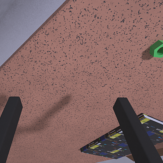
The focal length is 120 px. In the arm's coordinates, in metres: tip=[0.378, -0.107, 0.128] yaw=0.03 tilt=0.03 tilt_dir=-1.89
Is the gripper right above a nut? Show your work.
Nut: pixel (162, 50)
Going straight down, the gripper lands at: (67, 66)
Error right in the picture ≈ 0.127 m
Error up in the picture ≈ 0.031 m
Picture right, in the arm's axes = (cos(yaw), sin(yaw)) = (cos(0.03), sin(0.03)) = (1.000, 0.030)
Picture up, in the arm's axes = (-sin(yaw), cos(yaw)) = (-0.030, 1.000)
Move = error right · picture right + error up · picture up = 0.127 · (1.000, 0.030) + 0.031 · (-0.030, 1.000) = (0.126, 0.035) m
New position = tip + move = (0.378, -0.107) + (0.126, 0.035) = (0.504, -0.072) m
Length of the move = √(0.126² + 0.035²) = 0.131 m
Lined up (within 0.02 m)? 0.131 ≥ 0.02, so no
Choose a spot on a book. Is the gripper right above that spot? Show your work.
Book: pixel (118, 143)
Going straight down, the gripper lands at: (67, 66)
Error right in the picture ≈ 0.164 m
Error up in the picture ≈ -0.261 m
Picture right, in the arm's axes = (cos(yaw), sin(yaw)) = (cos(0.03), sin(0.03)) = (1.000, 0.030)
Picture up, in the arm's axes = (-sin(yaw), cos(yaw)) = (-0.030, 1.000)
Move = error right · picture right + error up · picture up = 0.164 · (1.000, 0.030) + (-0.261) · (-0.030, 1.000) = (0.172, -0.256) m
New position = tip + move = (0.378, -0.107) + (0.172, -0.256) = (0.550, -0.363) m
Length of the move = √(0.172² + (-0.256)²) = 0.308 m
Lined up (within 0.02 m)? 0.308 ≥ 0.02, so no
